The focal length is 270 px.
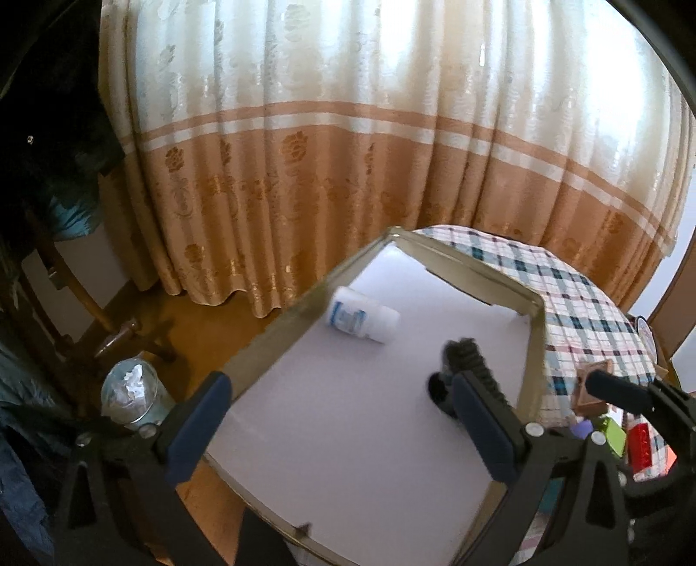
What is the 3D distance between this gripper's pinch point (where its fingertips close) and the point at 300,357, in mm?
88

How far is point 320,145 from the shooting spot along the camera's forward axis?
23.03 inches

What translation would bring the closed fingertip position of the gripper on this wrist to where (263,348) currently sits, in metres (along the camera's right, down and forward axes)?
(-0.054, 0.000, 0.047)

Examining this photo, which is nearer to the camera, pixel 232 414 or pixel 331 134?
pixel 232 414

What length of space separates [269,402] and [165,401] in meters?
0.632

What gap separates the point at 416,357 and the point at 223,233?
0.805 metres

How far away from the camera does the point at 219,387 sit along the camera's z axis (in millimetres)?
93

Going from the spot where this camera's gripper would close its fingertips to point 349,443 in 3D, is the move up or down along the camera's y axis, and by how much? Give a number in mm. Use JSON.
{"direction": "down", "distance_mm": 64}

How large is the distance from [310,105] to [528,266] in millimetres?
570

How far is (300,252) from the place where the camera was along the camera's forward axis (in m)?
0.772

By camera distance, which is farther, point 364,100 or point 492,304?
point 364,100

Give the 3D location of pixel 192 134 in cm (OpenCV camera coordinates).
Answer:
(-42.6, -47.0, 57.2)

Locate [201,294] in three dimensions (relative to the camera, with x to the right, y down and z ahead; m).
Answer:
(-0.550, -0.014, 0.951)

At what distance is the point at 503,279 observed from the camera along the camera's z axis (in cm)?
24.7

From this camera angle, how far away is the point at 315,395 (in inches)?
7.44

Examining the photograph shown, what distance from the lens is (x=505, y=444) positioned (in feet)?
0.200

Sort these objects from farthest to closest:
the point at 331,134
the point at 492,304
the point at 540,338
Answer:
the point at 331,134 → the point at 492,304 → the point at 540,338

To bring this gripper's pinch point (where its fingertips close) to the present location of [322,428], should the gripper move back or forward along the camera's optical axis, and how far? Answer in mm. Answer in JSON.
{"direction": "forward", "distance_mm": 39}

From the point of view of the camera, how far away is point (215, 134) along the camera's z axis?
23.08 inches

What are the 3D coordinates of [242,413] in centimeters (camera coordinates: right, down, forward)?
(-7.1, 8.3, 17.0)

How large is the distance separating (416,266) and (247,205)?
0.562 m

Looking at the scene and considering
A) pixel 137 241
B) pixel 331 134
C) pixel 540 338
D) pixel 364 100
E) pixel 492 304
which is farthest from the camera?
pixel 137 241

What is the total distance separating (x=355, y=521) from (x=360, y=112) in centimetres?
60.2

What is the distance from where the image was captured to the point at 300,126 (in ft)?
1.726

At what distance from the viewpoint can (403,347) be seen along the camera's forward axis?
0.226 meters

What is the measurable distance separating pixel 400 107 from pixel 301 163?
0.276 metres

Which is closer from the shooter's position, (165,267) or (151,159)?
(151,159)
